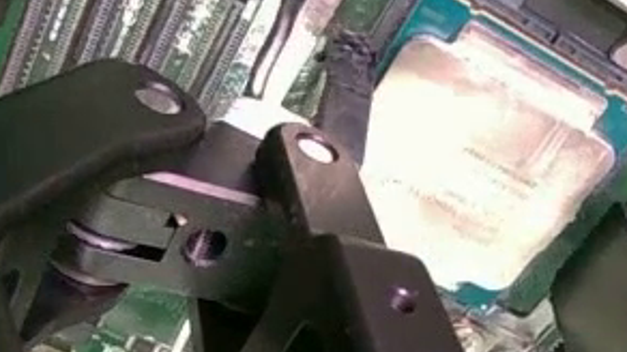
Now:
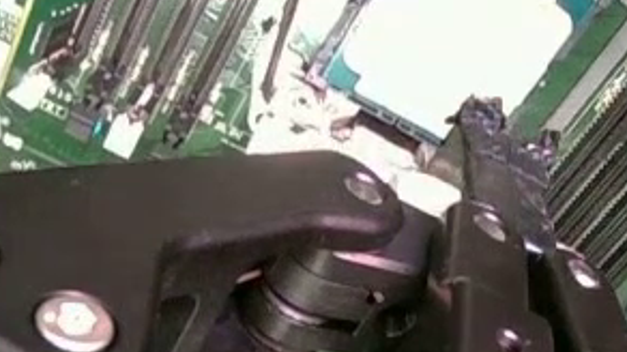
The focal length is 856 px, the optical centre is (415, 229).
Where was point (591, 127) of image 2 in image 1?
out of view
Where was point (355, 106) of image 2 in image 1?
hidden
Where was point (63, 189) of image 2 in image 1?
on the gripper
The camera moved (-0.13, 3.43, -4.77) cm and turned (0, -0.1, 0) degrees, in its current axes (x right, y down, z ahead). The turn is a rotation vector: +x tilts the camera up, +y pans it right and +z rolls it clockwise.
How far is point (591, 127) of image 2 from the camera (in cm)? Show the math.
In image 1: out of view, so can't triangulate
Depth by eye: about 21.9 cm
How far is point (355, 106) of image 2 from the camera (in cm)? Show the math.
In image 1: hidden, so can't triangulate
Depth by eye: about 21.2 cm
